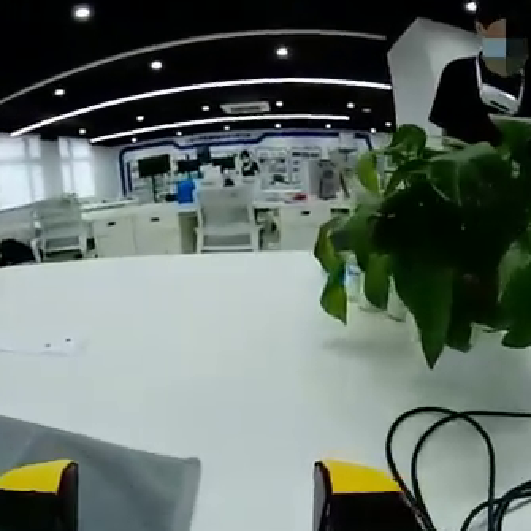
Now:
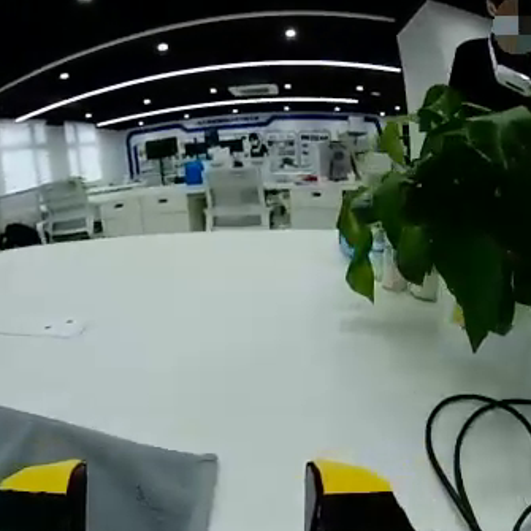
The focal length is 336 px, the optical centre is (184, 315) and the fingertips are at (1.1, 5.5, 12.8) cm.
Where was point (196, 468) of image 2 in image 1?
[180, 470]
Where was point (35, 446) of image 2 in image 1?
[39, 453]
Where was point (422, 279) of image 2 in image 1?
[386, 304]
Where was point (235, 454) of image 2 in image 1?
[217, 458]
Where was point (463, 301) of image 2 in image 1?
[422, 324]
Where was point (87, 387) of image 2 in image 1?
[87, 401]
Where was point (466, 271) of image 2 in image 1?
[426, 296]
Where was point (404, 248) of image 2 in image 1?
[372, 274]
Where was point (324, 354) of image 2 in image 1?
[300, 371]
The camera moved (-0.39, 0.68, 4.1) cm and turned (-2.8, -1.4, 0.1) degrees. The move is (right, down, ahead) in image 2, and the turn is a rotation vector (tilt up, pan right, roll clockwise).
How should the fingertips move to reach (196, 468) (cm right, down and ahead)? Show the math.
Match in image 1: (180, 470)
Lens distortion: too large to triangulate
Estimated depth ≈ 21.9 cm
Right of the camera ≈ 0.8 cm
Down from the camera ≈ 10.8 cm
Offset = (right, down, depth) - fingertips = (0.8, 10.8, 21.9) - (1.1, 5.5, 12.8) = (-0.3, 5.3, 9.1) cm
Between the fingers? no
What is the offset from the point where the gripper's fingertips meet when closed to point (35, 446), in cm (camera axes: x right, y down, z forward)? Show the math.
Match in image 1: (39, 453)
Lens distortion: too large to triangulate
Estimated depth ≈ 24.7 cm
Right of the camera ≈ -12.5 cm
Down from the camera ≈ 11.0 cm
Offset = (right, down, depth) - fingertips = (-12.5, 11.0, 24.7) - (1.1, 5.5, 12.8) = (-13.6, 5.5, 11.9) cm
Between the fingers? no
